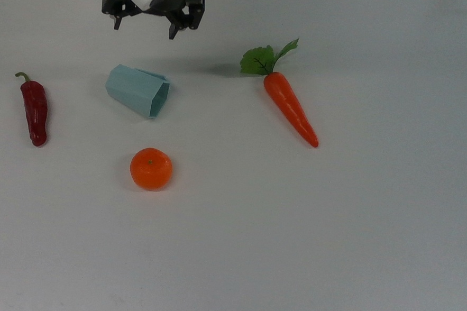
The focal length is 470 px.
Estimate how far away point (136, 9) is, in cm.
69.8
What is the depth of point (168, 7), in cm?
65.8
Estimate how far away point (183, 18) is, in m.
0.749
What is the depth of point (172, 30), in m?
0.770
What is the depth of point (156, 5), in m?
0.652
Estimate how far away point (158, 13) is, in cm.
71.7
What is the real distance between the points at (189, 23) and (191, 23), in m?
0.006
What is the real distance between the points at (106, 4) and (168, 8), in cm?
10.2
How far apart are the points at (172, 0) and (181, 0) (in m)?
0.017
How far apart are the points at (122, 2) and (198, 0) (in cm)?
11.8
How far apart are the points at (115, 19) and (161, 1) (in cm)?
12.5
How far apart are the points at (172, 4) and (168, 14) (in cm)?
5.1
